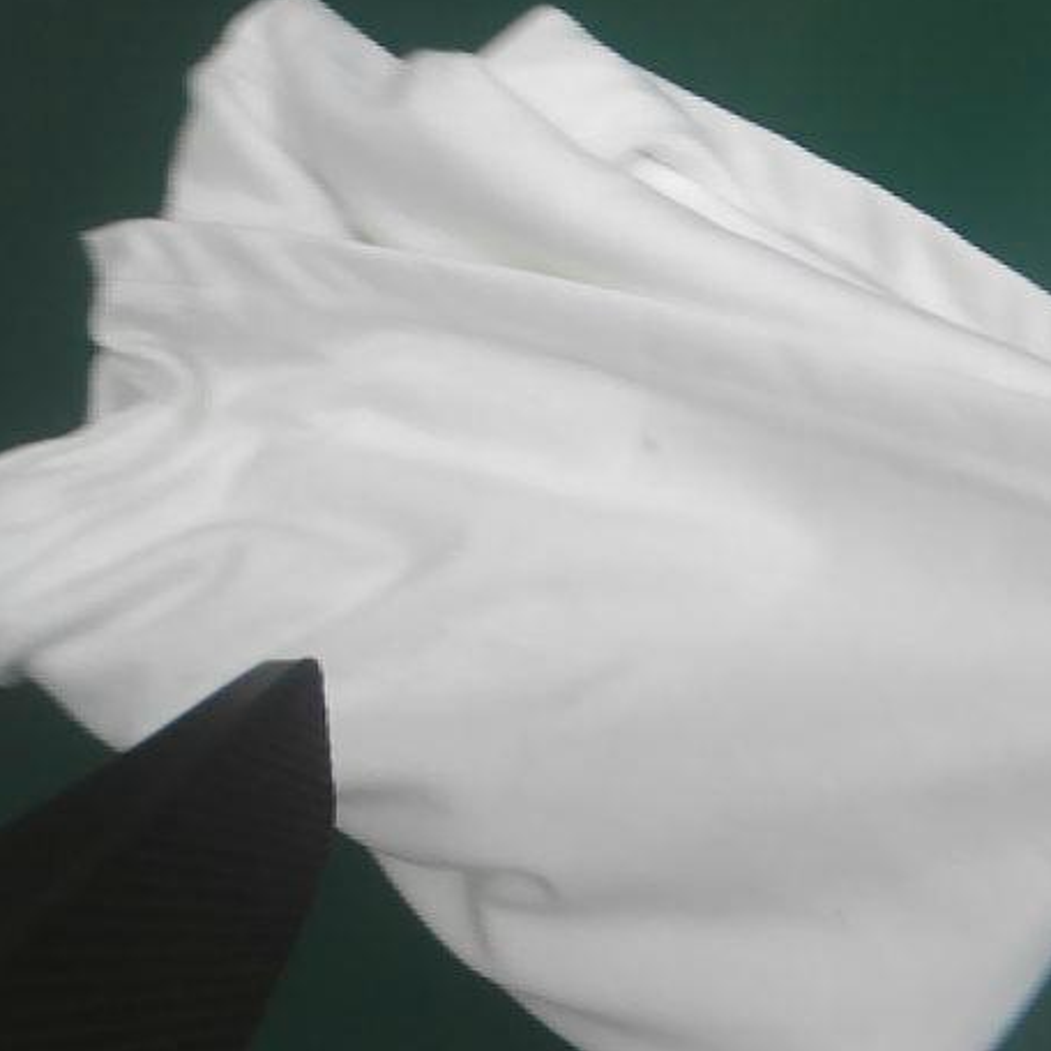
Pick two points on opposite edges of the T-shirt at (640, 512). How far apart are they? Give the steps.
Real size ≈ 20.3 cm
Opposite edges: (406, 899), (847, 173)
Size in the image = √((847 - 406)² + (899 - 173)²) = 849 px
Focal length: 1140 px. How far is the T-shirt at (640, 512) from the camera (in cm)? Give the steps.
Distance from the camera = focal length × real size / size in the image = 1140 × 20.3 / 849 = 27.3 cm
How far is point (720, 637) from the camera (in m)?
0.257
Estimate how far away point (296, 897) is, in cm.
11.3
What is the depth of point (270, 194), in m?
0.308
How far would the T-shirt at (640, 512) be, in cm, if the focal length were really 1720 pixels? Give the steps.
Distance from the camera = focal length × real size / size in the image = 1720 × 20.3 / 849 = 41.1 cm
